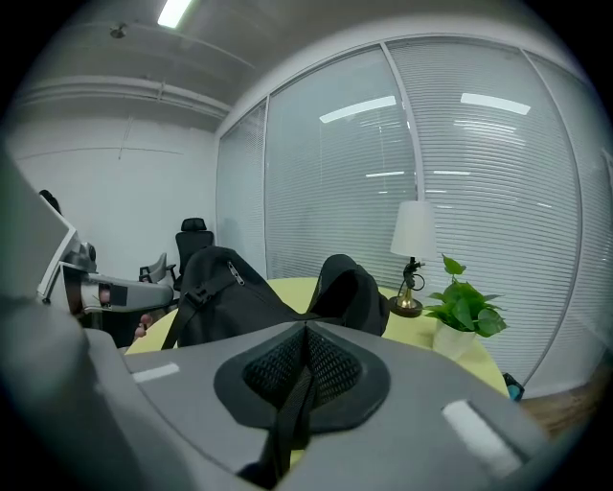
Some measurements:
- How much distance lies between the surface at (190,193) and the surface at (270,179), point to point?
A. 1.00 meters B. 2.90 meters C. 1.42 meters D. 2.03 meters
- C. 1.42 meters
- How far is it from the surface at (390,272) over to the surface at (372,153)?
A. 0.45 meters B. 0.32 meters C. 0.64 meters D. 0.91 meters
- C. 0.64 meters
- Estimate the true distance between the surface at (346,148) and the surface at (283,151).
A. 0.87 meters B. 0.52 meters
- B. 0.52 meters
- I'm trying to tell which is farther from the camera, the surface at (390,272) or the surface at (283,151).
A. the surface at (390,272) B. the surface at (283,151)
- B. the surface at (283,151)
